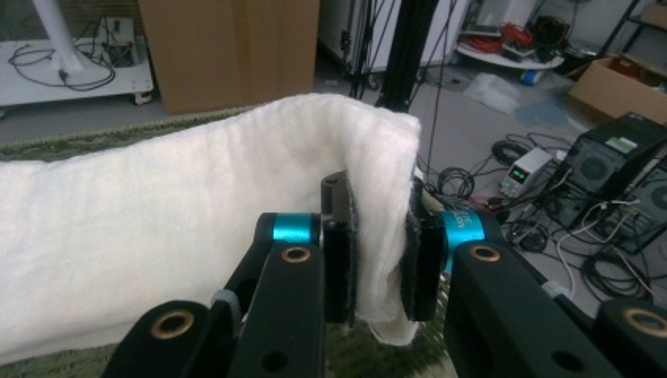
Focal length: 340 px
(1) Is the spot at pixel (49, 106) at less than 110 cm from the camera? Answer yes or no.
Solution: no
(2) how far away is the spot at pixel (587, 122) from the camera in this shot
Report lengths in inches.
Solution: 82.5 in
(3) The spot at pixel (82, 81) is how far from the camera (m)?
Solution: 1.549 m
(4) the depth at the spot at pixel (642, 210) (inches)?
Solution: 47.3 in
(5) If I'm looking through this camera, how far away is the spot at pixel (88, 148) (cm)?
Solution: 26.5 cm
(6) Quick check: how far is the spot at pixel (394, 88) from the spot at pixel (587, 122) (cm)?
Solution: 161.6 cm
